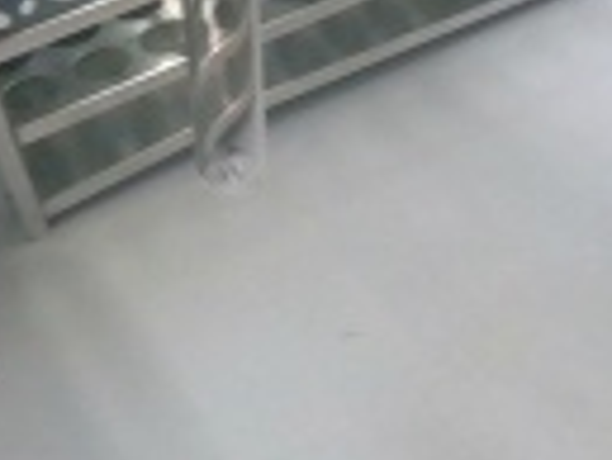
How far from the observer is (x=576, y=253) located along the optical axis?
0.303 m

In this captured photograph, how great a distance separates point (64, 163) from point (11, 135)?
2.8 centimetres

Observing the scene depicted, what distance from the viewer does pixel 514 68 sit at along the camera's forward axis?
0.369 m

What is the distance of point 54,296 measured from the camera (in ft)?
1.022

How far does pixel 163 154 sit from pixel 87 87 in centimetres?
3.7

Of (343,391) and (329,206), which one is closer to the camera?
(343,391)

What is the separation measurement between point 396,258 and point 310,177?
0.152 feet

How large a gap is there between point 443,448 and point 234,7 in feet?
0.414

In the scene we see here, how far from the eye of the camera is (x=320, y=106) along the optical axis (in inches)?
14.35

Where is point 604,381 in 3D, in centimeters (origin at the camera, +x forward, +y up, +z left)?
(27.1, -3.9, -7.8)

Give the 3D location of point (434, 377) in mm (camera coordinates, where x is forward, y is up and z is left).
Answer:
(277, -39, -34)

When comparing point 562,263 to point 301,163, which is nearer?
point 562,263

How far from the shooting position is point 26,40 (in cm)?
28.9

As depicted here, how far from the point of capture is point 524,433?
10.29 inches

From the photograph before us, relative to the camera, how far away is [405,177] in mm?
334

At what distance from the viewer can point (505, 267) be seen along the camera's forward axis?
11.89 inches

